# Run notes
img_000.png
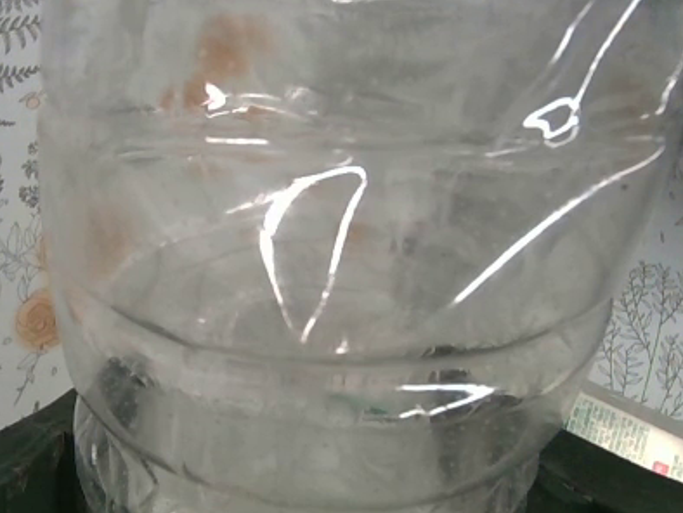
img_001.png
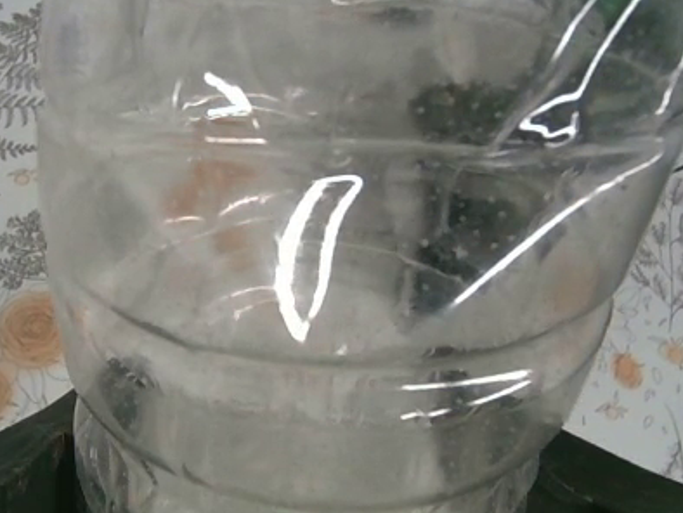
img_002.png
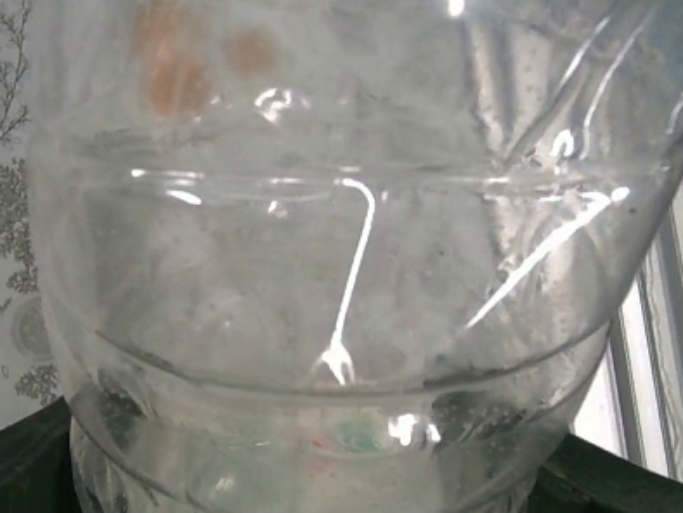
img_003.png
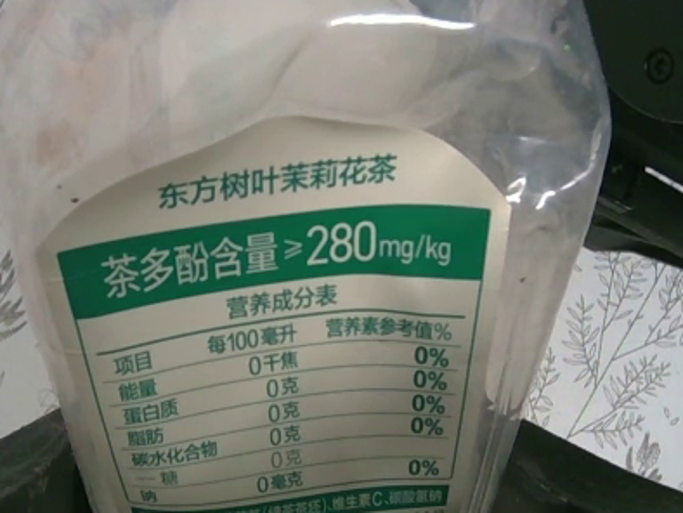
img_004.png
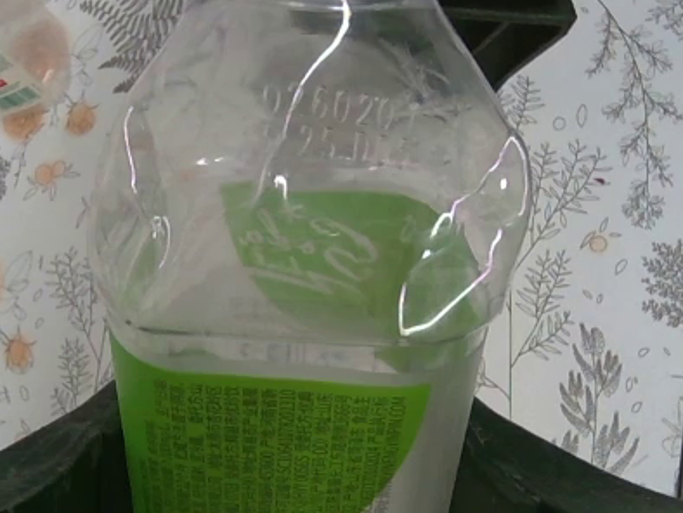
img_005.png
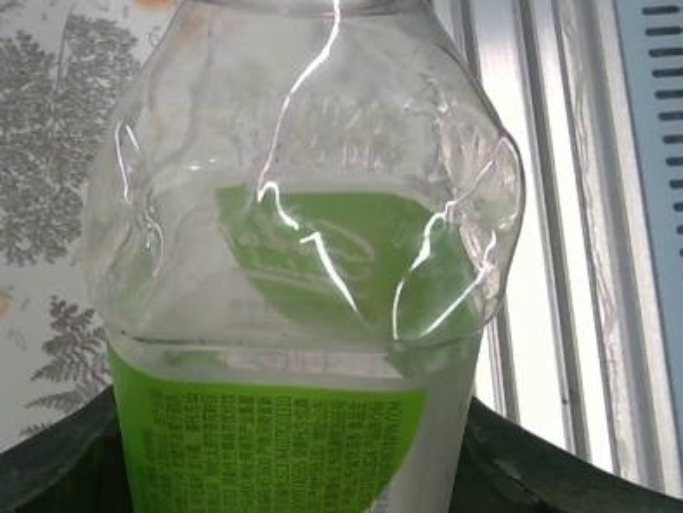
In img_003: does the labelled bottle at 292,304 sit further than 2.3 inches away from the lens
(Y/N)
Y
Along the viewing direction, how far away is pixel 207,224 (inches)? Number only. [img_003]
2.9
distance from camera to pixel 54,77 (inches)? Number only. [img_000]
14.8
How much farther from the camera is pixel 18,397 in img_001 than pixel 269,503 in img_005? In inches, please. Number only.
9.5
